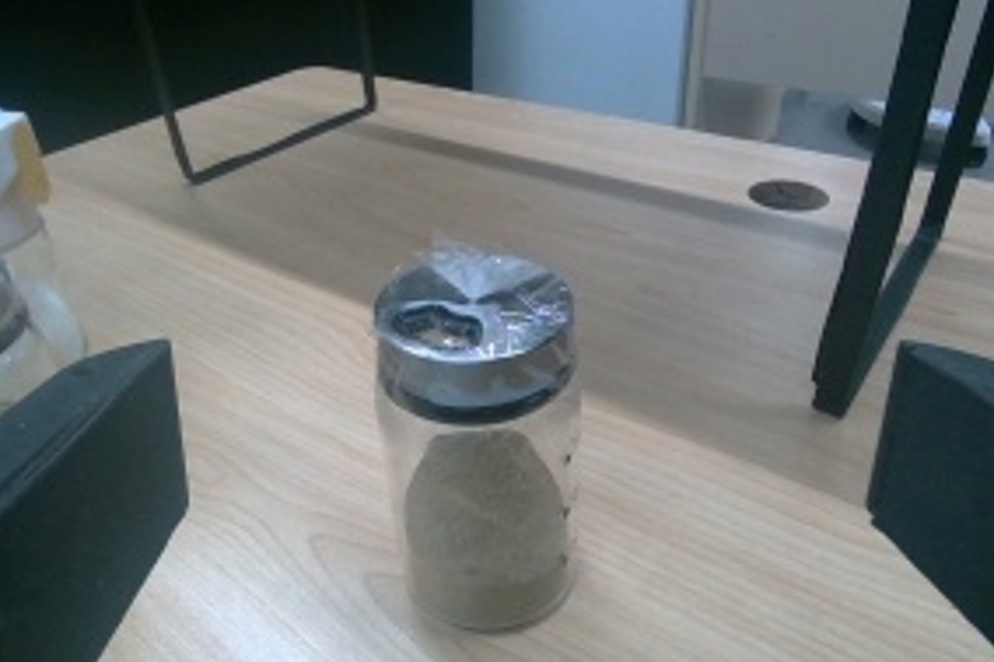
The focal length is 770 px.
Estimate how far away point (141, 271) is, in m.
0.534
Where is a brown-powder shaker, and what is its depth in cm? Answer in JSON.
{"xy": [481, 439], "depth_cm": 23.1}
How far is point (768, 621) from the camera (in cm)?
27.2
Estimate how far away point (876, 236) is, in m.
0.302
